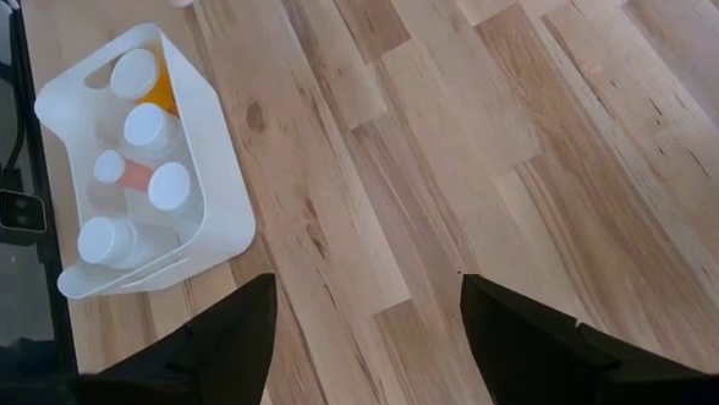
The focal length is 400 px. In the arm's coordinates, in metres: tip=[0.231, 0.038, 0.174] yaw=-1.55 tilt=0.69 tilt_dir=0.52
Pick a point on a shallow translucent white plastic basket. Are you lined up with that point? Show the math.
Shallow translucent white plastic basket: at (81, 111)
Going straight down, the gripper lands at: (448, 306)
Gap right in the picture ≈ -0.302 m
Gap up in the picture ≈ 0.169 m
Picture right, in the arm's axes = (cos(yaw), sin(yaw)) = (cos(-1.55), sin(-1.55)) = (0.021, -1.000)
Picture up, in the arm's axes = (-sin(yaw), cos(yaw)) = (1.000, 0.021)
Move = gap right · picture right + gap up · picture up = -0.302 · (0.021, -1.000) + 0.169 · (1.000, 0.021) = (0.163, 0.306) m
New position = tip + move = (0.231, 0.038) + (0.163, 0.306) = (0.394, 0.344) m
Length of the move = √(0.163² + 0.306²) = 0.347 m
Lined up (within 0.02 m)? 0.347 ≥ 0.02, so no
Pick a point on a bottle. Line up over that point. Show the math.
Bottle: at (122, 245)
Going straight down, the gripper lands at: (448, 306)
Gap right in the picture ≈ -0.225 m
Gap up in the picture ≈ 0.043 m
Picture right, in the arm's axes = (cos(yaw), sin(yaw)) = (cos(-1.55), sin(-1.55)) = (0.021, -1.000)
Picture up, in the arm's axes = (-sin(yaw), cos(yaw)) = (1.000, 0.021)
Move = gap right · picture right + gap up · picture up = -0.225 · (0.021, -1.000) + 0.043 · (1.000, 0.021) = (0.038, 0.226) m
New position = tip + move = (0.231, 0.038) + (0.038, 0.226) = (0.269, 0.264) m
Length of the move = √(0.038² + 0.226²) = 0.229 m
Lined up before the move (within 0.02 m)? 0.229 ≥ 0.02, so no
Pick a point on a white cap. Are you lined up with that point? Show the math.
White cap: at (136, 71)
Going straight down, the gripper lands at: (448, 306)
Gap right in the picture ≈ -0.229 m
Gap up in the picture ≈ 0.187 m
Picture right, in the arm's axes = (cos(yaw), sin(yaw)) = (cos(-1.55), sin(-1.55)) = (0.021, -1.000)
Picture up, in the arm's axes = (-sin(yaw), cos(yaw)) = (1.000, 0.021)
Move = gap right · picture right + gap up · picture up = -0.229 · (0.021, -1.000) + 0.187 · (1.000, 0.021) = (0.182, 0.233) m
New position = tip + move = (0.231, 0.038) + (0.182, 0.233) = (0.413, 0.271) m
Length of the move = √(0.182² + 0.233²) = 0.296 m
Lined up (within 0.02 m)? 0.296 ≥ 0.02, so no
